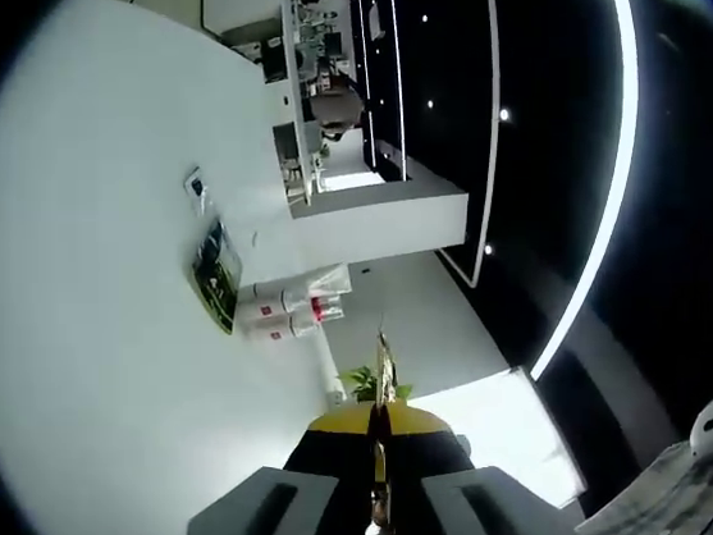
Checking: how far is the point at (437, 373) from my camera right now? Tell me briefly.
In this image, the depth of the point at (437, 373) is roughly 2.63 m.
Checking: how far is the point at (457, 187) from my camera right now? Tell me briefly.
In this image, the depth of the point at (457, 187) is roughly 3.07 m.
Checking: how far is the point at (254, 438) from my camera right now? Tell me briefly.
In this image, the depth of the point at (254, 438) is roughly 0.31 m.
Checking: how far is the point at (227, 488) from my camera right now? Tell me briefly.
In this image, the depth of the point at (227, 488) is roughly 0.19 m.
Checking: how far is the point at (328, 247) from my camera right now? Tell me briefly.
In this image, the depth of the point at (328, 247) is roughly 3.01 m.
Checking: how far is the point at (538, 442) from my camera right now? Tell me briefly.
In this image, the depth of the point at (538, 442) is roughly 1.78 m.
